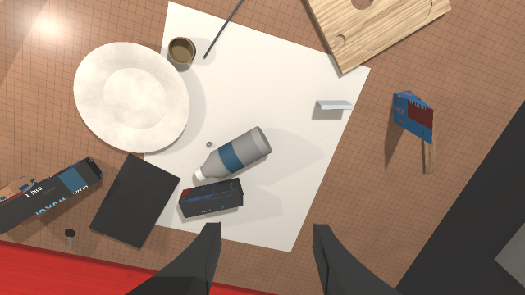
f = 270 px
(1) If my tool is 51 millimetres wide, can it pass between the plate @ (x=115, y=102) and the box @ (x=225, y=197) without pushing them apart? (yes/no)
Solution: Yes.
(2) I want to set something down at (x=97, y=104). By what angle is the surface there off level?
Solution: 21°.
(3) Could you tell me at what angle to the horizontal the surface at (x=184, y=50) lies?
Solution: 0°.
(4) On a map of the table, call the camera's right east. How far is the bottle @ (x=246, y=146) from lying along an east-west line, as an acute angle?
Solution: 30°.
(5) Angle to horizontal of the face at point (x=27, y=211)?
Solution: 22°.
